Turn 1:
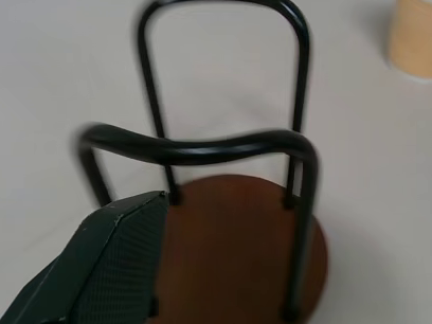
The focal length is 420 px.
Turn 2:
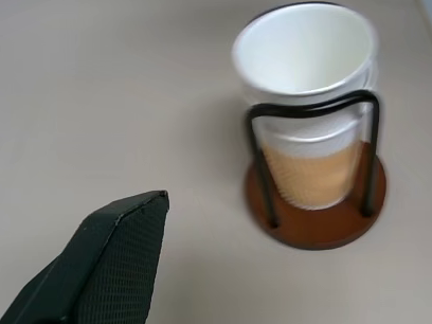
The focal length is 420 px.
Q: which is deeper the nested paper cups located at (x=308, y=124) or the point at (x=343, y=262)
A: The point at (x=343, y=262), it's more distant.
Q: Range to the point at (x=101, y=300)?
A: The point at (x=101, y=300) sits about 6.8 centimetres away.
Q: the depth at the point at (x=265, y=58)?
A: Its depth is about 23.2 centimetres.
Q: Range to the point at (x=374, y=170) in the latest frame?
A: 23.8 centimetres from the camera.
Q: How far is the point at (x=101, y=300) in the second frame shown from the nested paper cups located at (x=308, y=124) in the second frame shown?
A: Roughly 15.4 centimetres in a straight line.
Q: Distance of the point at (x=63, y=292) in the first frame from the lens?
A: Somewhere near 6.3 centimetres.
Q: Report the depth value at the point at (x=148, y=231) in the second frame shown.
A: Roughly 9.1 centimetres.
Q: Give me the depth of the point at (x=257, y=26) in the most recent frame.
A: I'd say 23.0 centimetres.
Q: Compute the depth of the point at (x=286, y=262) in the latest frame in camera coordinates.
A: 25.9 centimetres.
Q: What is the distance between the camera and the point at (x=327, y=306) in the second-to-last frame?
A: That's 19.7 centimetres.
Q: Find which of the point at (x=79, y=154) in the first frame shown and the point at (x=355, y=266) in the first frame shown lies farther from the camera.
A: The more distant is the point at (x=355, y=266) in the first frame shown.
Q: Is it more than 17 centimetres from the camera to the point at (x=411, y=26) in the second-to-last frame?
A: yes
